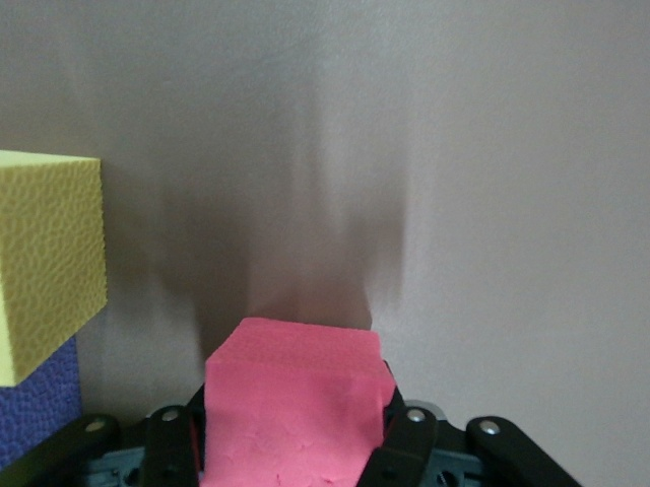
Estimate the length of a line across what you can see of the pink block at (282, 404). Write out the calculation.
True span: about 5.4 cm
Endpoints: (205, 401), (383, 408)
Span in the image = sqrt((383 - 205)^2 + (408 - 401)^2) = 178 px
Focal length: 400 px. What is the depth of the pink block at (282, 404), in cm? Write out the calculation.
Depth = focal length * true span / span in the image = 400 * 5.4 / 178 = 12.1 cm
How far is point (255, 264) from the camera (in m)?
0.17
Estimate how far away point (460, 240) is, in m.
0.17
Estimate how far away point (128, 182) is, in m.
0.15
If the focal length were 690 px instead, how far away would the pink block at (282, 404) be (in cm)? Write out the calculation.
Depth = focal length * true span / span in the image = 690 * 5.4 / 178 = 20.9 cm
